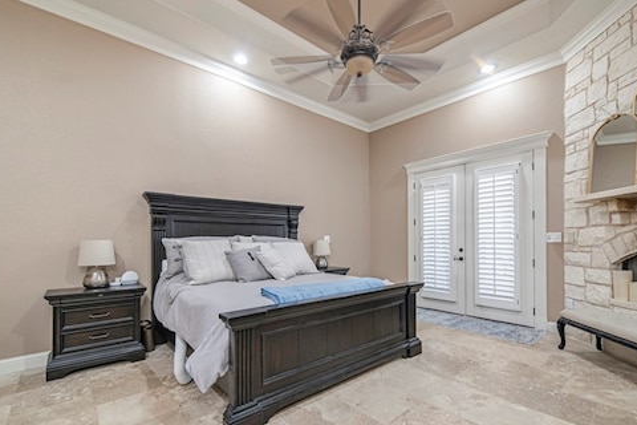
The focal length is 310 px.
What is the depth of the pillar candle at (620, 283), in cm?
301.8
